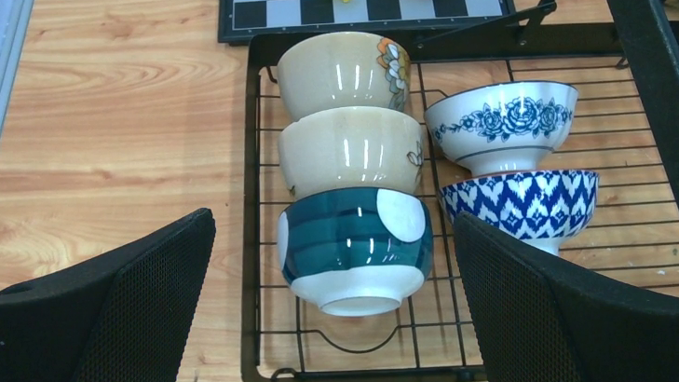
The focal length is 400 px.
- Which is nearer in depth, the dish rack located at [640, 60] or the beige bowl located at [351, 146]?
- the dish rack
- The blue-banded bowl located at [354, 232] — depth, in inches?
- around 9.7 inches
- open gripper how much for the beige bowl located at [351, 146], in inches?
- around 2.1 inches
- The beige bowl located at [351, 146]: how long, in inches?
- around 4.1 inches
